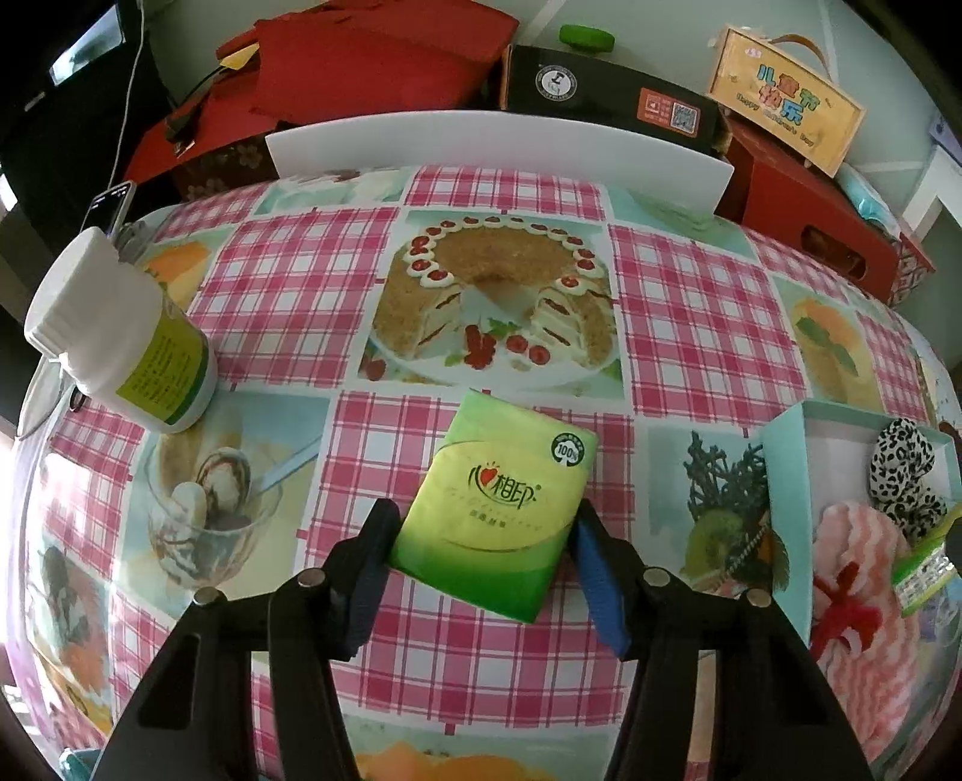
<question>What displacement of the green tissue pack at (486, 527), in camera-frame left/right, up/down and forward/back, would make it coincide with the white bottle at (168, 372)? (in centimeters) Count left and down and forward as positive.</question>
<answer>+13.2, -4.9, +1.2</answer>
<question>Is the measured width of the green tissue pack at (486, 527) below 6 centimeters? Reply YES or NO.</question>
<answer>YES.</answer>
